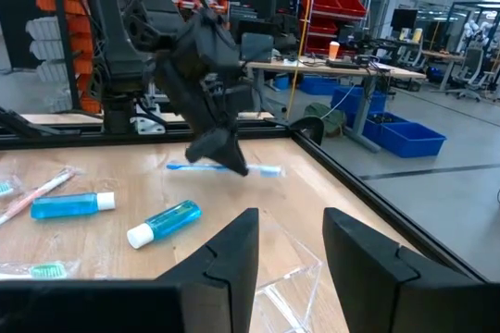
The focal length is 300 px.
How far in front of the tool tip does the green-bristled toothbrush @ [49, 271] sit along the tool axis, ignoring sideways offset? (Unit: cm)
14.3 centimeters
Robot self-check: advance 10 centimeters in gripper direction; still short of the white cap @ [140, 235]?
yes
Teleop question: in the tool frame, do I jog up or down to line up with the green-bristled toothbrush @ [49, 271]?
down
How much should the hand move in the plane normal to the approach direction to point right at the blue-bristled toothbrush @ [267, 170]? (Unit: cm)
left: 0.2 centimeters, down: 13.2 centimeters
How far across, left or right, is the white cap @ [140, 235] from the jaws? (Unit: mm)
left: 147 millimeters
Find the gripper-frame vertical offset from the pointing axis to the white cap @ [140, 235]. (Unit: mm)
down: 134 millimeters
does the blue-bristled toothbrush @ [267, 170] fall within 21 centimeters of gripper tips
no
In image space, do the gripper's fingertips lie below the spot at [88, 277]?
no
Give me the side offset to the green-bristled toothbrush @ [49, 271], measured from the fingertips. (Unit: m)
left: 0.222 meters
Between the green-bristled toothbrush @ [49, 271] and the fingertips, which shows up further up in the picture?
the fingertips
